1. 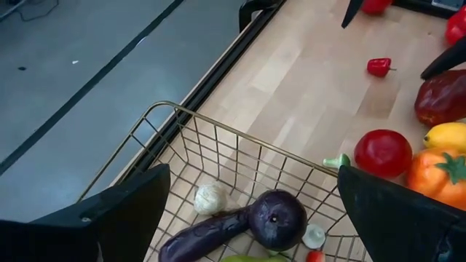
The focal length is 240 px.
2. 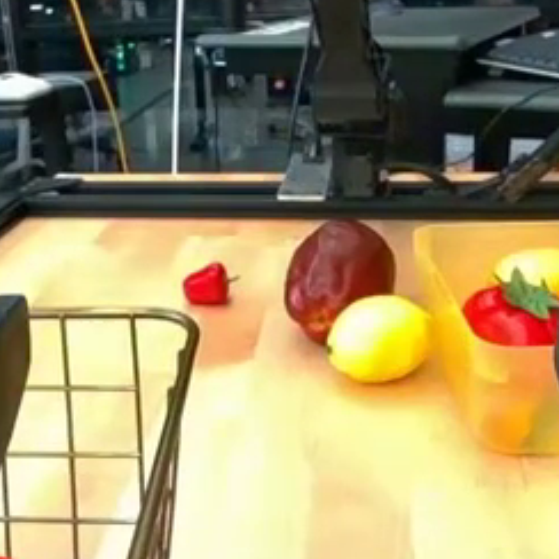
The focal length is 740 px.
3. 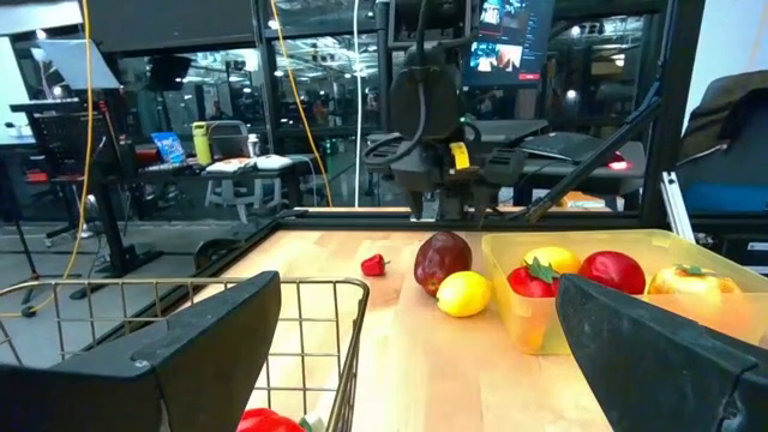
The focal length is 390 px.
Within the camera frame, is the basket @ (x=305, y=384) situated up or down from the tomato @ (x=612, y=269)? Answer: Down.
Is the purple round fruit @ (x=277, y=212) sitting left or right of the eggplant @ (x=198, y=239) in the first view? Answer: Right.
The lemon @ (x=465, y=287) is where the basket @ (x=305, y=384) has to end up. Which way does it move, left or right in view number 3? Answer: Right.
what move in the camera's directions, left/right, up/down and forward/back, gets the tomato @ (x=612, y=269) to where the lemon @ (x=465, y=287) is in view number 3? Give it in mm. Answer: Left 153 mm, down 25 mm, forward 33 mm.
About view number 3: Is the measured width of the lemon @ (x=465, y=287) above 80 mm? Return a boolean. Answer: False
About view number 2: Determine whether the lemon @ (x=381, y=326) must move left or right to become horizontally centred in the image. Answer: Left.
